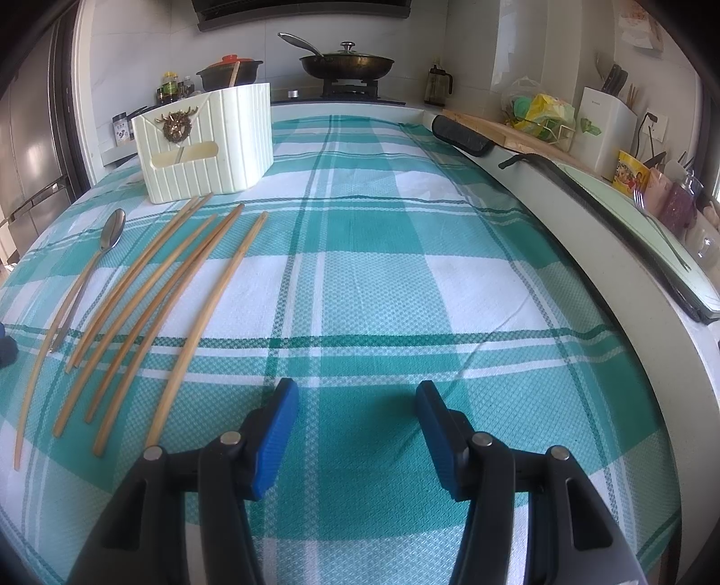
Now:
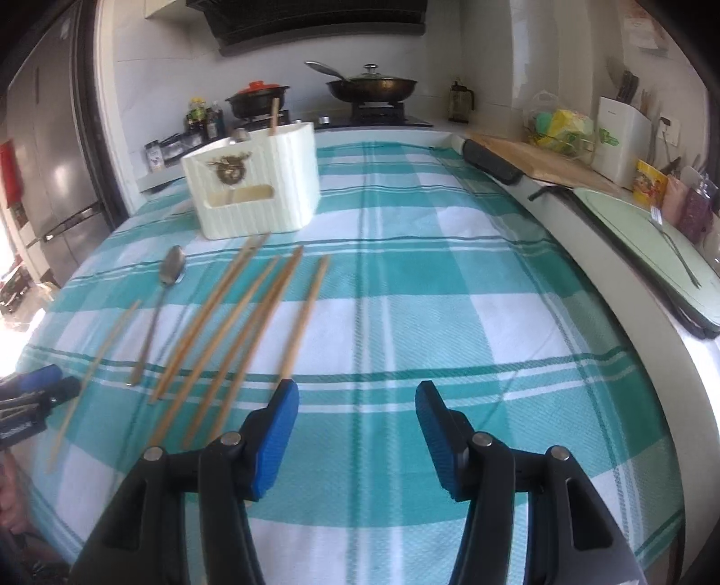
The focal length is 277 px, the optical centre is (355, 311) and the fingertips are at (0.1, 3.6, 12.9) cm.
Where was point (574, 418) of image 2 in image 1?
[555, 404]
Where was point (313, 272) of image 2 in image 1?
[247, 229]
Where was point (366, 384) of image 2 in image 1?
[286, 351]
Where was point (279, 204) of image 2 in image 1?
[224, 162]
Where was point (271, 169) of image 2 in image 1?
[216, 125]
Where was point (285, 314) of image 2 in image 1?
[208, 272]
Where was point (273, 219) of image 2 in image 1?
[217, 179]
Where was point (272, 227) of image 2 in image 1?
[216, 188]
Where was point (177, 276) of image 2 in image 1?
[115, 239]
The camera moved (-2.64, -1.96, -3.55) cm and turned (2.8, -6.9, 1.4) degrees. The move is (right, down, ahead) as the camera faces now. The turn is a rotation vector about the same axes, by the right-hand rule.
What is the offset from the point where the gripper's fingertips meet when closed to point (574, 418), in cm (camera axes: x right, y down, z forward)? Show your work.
Same point in image 1: (555, 404)
Lens distortion: too large to triangulate
Estimated depth ≈ 13.6 cm
Right of the camera ≈ 15.1 cm
Down from the camera ≈ 7.4 cm
Offset = (right, down, depth) − fingertips = (15.1, 7.4, 13.6) − (0.1, 3.6, 12.9) = (15.0, 3.8, 0.7) cm
Between the fingers? no
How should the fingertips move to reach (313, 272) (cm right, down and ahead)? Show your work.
Same point in image 1: (247, 229)
Lens distortion: too large to triangulate
Estimated depth ≈ 26.7 cm
Right of the camera = (x − centre x) × depth ÷ focal length = (313 − 355) × 26.7 ÷ 277 = -4.0 cm
Down from the camera = (y − centre y) × depth ÷ focal length = (272 − 311) × 26.7 ÷ 277 = -3.8 cm
Offset = (right, down, depth) − fingertips = (-4.0, -3.8, 26.7) − (0.1, 3.6, 12.9) = (-4.1, -7.4, 13.8) cm
Between the fingers? no
